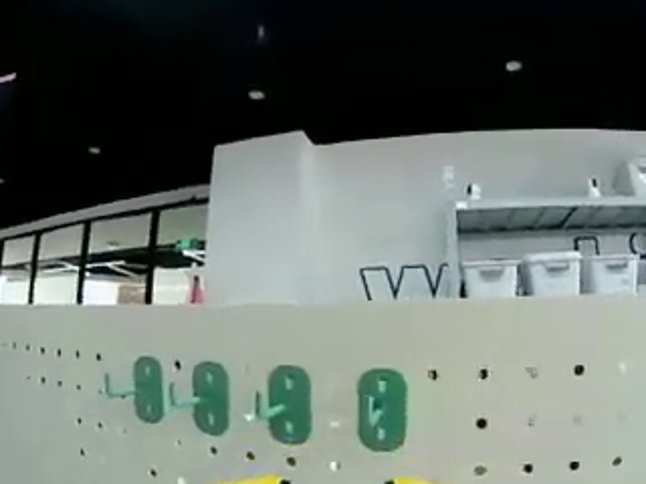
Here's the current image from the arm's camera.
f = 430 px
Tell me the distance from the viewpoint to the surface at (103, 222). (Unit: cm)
Roughly 435.5 cm

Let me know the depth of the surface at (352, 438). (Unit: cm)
Roughly 20.8 cm

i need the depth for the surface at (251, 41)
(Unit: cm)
Roughly 237.6 cm

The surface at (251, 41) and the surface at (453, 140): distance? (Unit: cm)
Roughly 151.8 cm

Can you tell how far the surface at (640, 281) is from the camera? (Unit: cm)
Roughly 228.9 cm

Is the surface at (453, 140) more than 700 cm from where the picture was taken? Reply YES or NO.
NO

